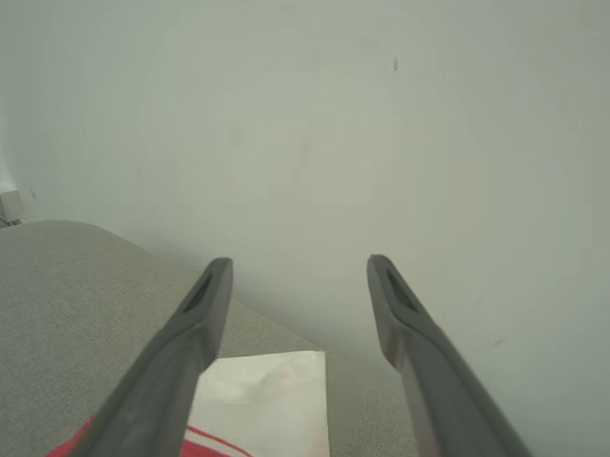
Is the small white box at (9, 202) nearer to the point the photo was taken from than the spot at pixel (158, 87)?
No.
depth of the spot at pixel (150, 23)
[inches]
19.5 in.
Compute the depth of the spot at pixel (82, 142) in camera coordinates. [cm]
67.1 cm.
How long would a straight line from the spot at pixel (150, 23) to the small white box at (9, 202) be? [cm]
69.9 cm.
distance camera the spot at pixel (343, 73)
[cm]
36.8 cm.
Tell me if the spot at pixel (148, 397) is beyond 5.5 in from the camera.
No.
